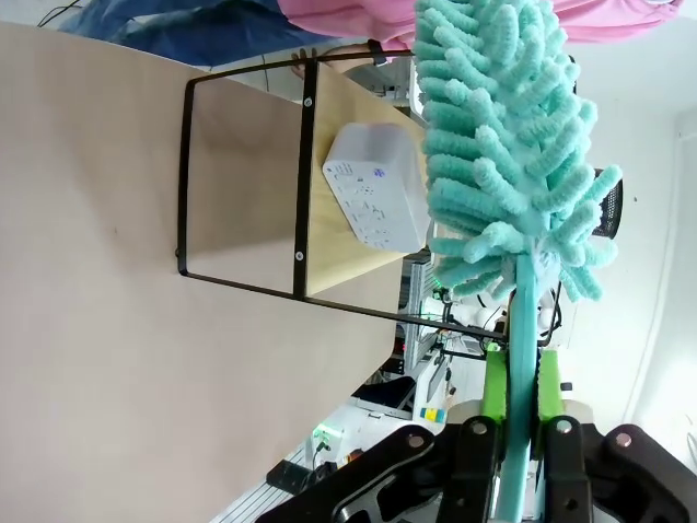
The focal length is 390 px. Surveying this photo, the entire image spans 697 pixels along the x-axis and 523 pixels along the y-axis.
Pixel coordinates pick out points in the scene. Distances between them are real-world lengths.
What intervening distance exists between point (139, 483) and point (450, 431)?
46.0 cm

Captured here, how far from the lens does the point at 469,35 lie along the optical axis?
0.468 ft

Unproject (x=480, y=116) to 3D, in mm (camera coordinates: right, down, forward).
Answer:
(48, -53, 132)

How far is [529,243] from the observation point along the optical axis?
5.04 inches

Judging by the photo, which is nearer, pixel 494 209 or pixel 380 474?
pixel 380 474

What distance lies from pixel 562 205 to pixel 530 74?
5.6cm

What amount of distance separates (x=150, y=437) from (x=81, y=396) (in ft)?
0.468

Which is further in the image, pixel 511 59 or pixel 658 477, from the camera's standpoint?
pixel 511 59

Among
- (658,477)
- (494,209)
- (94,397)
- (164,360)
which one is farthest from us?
(164,360)

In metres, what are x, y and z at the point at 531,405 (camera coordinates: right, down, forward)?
(0.059, 0.046, 0.113)

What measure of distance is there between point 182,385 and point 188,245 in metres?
0.189

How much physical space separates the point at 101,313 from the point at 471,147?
1.185 feet

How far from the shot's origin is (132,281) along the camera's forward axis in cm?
38.1

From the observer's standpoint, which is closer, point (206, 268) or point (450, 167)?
point (450, 167)

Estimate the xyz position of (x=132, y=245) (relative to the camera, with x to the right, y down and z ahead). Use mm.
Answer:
(-227, -19, 375)

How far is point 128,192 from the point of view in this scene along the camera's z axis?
0.360 meters

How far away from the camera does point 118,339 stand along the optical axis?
14.18 inches

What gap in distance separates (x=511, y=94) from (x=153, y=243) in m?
0.396

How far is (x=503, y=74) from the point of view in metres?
0.138

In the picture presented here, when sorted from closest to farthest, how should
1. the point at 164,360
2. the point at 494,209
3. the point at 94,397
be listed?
1. the point at 494,209
2. the point at 94,397
3. the point at 164,360

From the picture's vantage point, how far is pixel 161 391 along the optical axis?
0.439 m

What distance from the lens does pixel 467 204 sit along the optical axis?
13.2cm

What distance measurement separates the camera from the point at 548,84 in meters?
0.128
